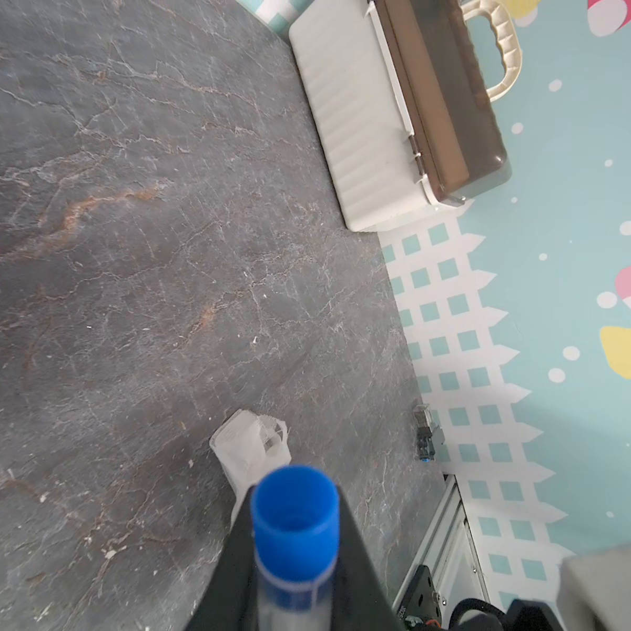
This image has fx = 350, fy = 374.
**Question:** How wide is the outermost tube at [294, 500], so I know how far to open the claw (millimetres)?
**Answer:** 16 millimetres

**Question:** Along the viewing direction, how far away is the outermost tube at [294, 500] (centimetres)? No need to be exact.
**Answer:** 7 centimetres

